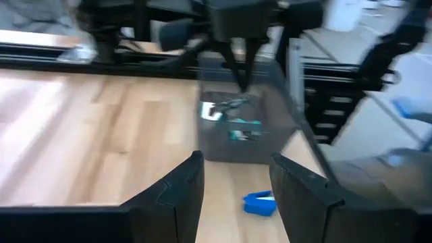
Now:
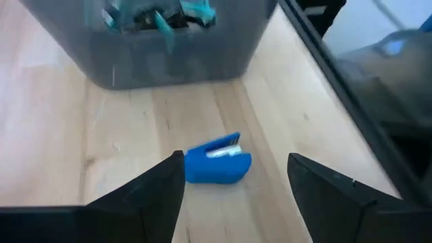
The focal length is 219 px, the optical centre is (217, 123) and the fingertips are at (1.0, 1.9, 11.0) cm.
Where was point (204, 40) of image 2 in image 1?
[255, 144]
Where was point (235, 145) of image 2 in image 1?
[270, 196]
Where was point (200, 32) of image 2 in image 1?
[254, 141]
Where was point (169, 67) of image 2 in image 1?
[238, 153]
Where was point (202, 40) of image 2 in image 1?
[253, 144]
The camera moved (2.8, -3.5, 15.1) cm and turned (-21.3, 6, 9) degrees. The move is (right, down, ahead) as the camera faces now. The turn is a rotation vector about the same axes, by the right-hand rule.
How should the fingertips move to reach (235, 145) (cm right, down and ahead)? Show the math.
Same point in image 1: (270, 196)
Lens distortion: small
With the camera's turn undone = (270, 196) rotated by (21.3, -6, -9) degrees = (248, 105)
Disparity in y = 105 − 145 = -40 px
Pixels from centre = 105 − 123 = -18 px
Depth = (focal length × move down − pixels from centre × move ahead) ÷ disparity = (219 × (-3.5) − (-18) × 15.1) ÷ (-40) = (-766.5 − (-271.8)) ÷ (-40) = -494.7 ÷ (-40) = 12.4 cm
Right of the camera = (x − centre x) × depth ÷ focal length = (235 − 217) × 12.4 ÷ 219 = 1.0 cm
Down from the camera = (y − centre y) × depth ÷ focal length = (145 − 123) × 12.4 ÷ 219 = 1.2 cm
Offset = (right, down, depth) − fingertips = (1.0, 1.2, 12.4) − (1.0, 1.9, 11.0) = (0.0, -0.7, 1.4) cm
Would closing now pinch that exact spot? maybe
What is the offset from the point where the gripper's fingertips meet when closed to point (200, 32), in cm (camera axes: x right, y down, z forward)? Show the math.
Same point in image 1: (254, 141)
Lens distortion: small, but there's too little parallax to triangulate reliably
Depth by eye ≈ 12.4 cm
Right of the camera = (x − centre x) × depth ÷ focal length = (200 − 217) × 12.4 ÷ 219 = -1.0 cm
Down from the camera = (y − centre y) × depth ÷ focal length = (32 − 123) × 12.4 ÷ 219 = -5.2 cm
Offset = (right, down, depth) − fingertips = (-1.0, -5.2, 12.4) − (1.0, 1.9, 11.0) = (-2.0, -7.1, 1.4) cm
Would closing now pinch that exact spot? no
